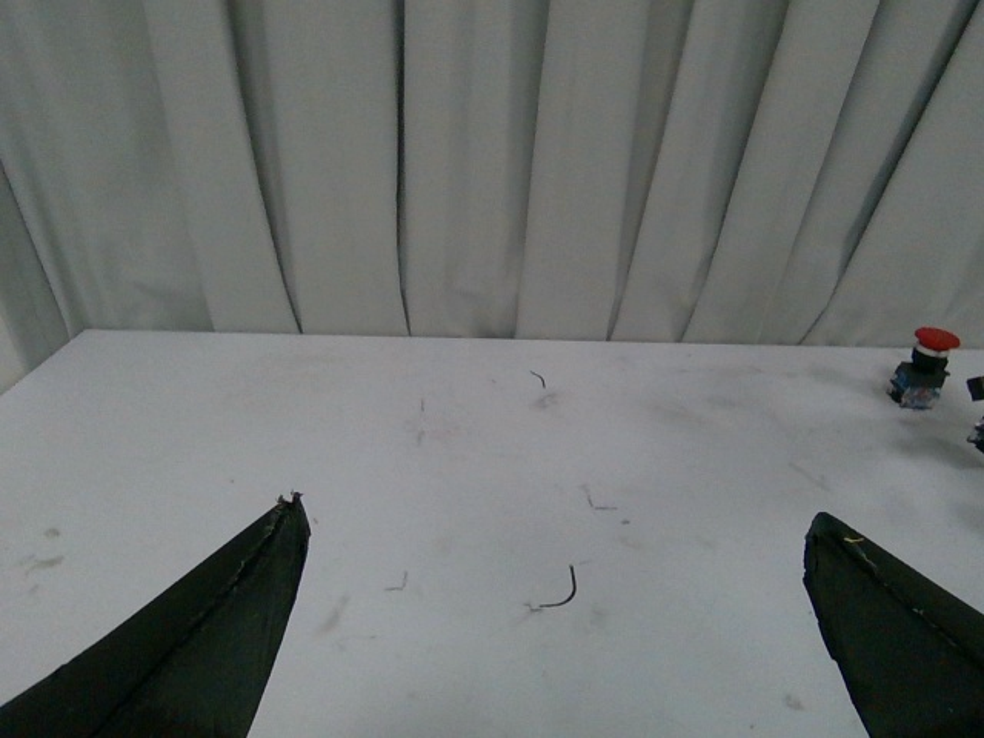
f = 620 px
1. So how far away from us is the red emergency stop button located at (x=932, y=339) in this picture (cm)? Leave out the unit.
58.3
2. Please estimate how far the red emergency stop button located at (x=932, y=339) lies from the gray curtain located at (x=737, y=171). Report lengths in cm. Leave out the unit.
24.6
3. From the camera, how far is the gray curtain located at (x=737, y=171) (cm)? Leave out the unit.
59.2
